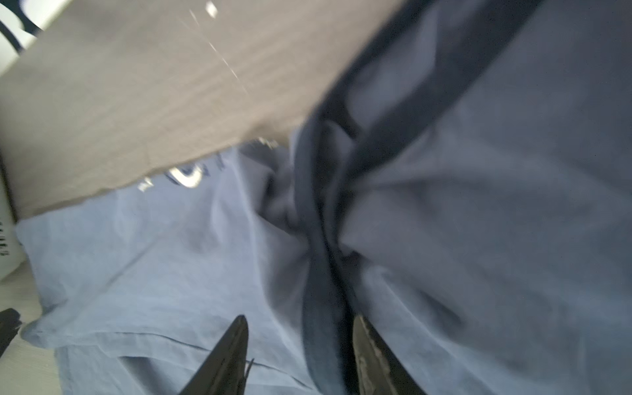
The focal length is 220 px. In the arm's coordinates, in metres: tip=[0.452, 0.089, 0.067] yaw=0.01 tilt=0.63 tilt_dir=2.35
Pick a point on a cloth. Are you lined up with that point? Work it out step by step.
Cloth: at (484, 229)
Going straight down, the gripper lands at: (336, 284)
Offset right in the picture: about 0.070 m
Offset up in the picture: about 0.036 m
Picture right, in the arm's axes = (cos(yaw), sin(yaw)) = (cos(0.01), sin(0.01)) = (1.000, 0.010)
Picture up, in the arm's axes = (-sin(yaw), cos(yaw)) = (-0.010, 1.000)
Move = offset right * picture right + offset up * picture up = 0.070 * (1.000, 0.010) + 0.036 * (-0.010, 1.000) = (0.070, 0.037) m
Goal = tip + move = (0.452, 0.089) + (0.070, 0.037) = (0.522, 0.126) m
Distance to move = sqrt(0.070^2 + 0.037^2) = 0.079 m
Lined up (within 0.02 m)? 0.079 >= 0.02, so no
